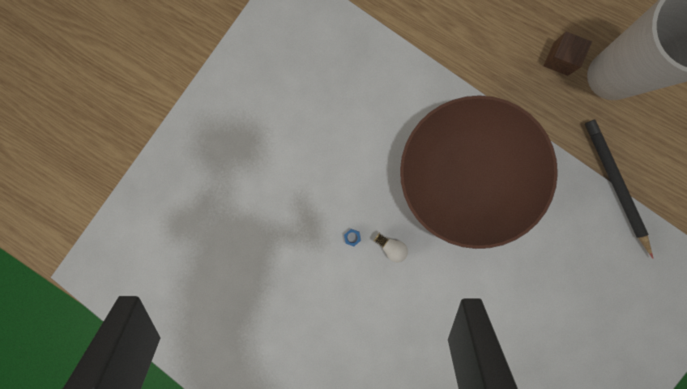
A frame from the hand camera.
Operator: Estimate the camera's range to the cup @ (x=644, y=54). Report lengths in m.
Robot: 0.307
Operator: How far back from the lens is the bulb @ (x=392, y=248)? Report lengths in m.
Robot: 0.394
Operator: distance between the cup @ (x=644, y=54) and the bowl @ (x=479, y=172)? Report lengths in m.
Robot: 0.160
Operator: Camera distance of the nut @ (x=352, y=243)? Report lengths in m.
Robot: 0.408
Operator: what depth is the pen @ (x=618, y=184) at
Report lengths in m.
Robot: 0.387
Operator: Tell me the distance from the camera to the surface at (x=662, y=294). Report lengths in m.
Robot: 0.390
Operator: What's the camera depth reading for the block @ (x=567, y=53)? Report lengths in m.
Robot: 0.379
